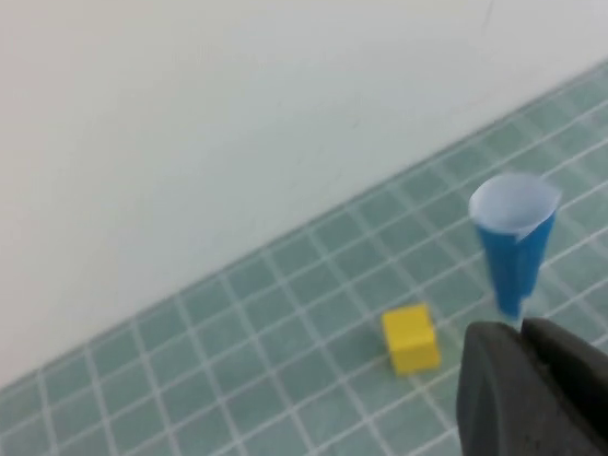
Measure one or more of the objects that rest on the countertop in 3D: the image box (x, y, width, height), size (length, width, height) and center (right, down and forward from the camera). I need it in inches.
blue cup: [469, 173, 92, 145]; [2.2, 2.1, 5.3]; [6.3, 1.0, 20.6] in
yellow cube: [382, 304, 59, 71]; [1.5, 1.4, 1.5]; [3.4, 3.7, 21.7] in

